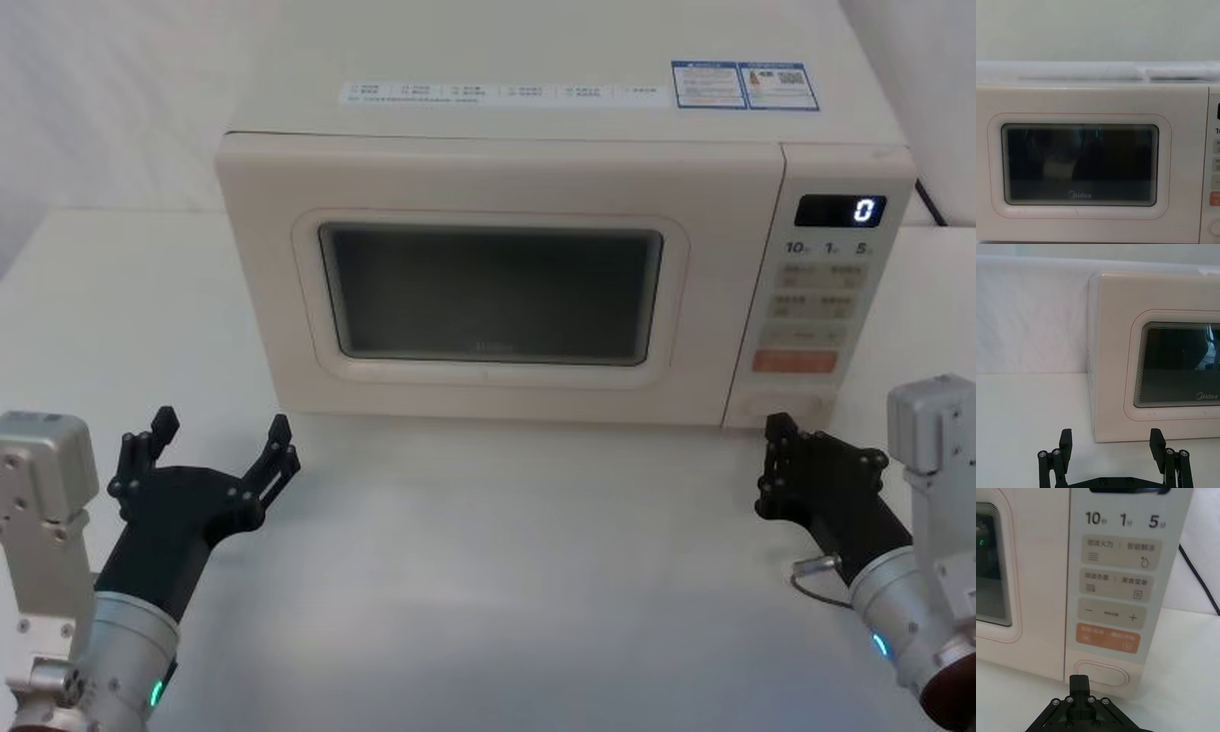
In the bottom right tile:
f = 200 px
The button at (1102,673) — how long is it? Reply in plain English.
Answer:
My estimate is 5.6 cm.
